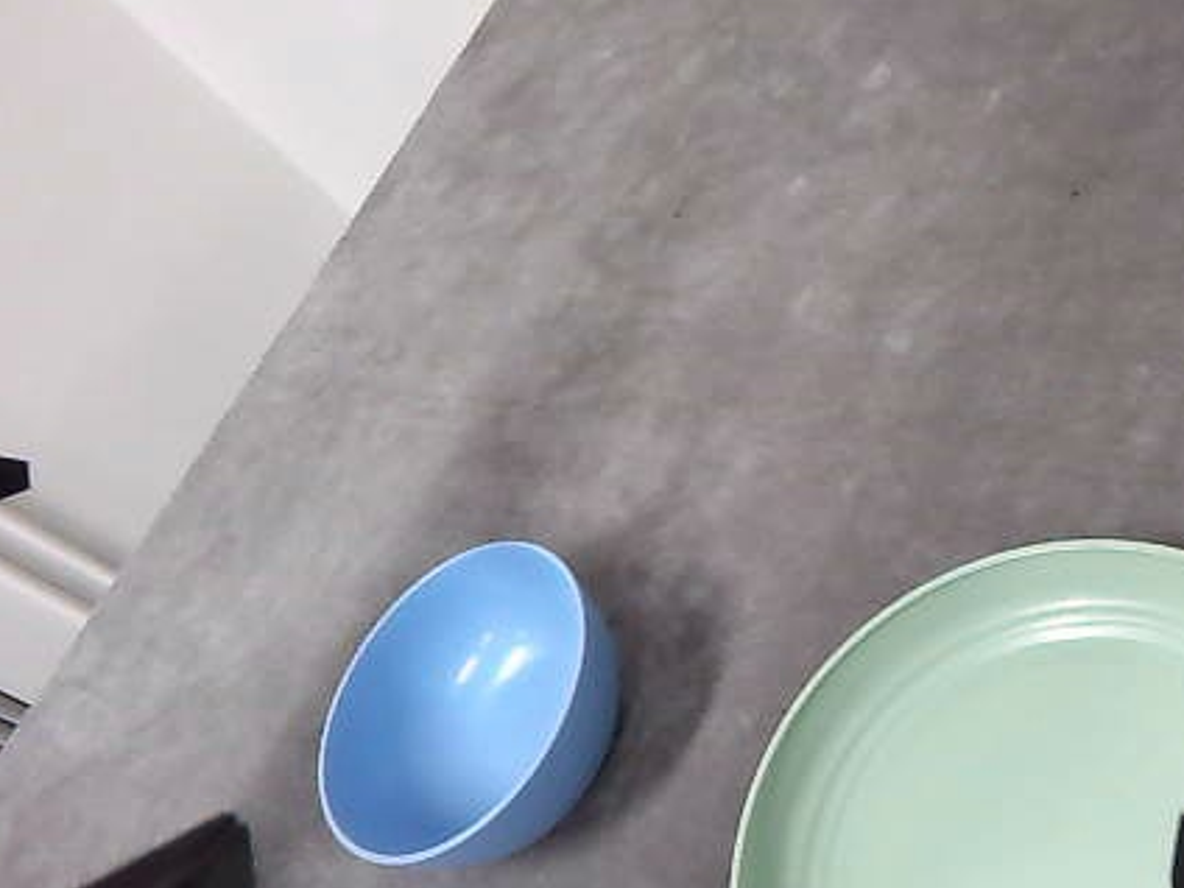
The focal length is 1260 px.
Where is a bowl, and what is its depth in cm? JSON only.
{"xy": [470, 699], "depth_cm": 54.0}
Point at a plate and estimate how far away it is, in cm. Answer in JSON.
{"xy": [1082, 872], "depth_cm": 36.7}
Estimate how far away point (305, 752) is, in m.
0.615
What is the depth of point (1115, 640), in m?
0.395
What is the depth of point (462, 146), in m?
0.859
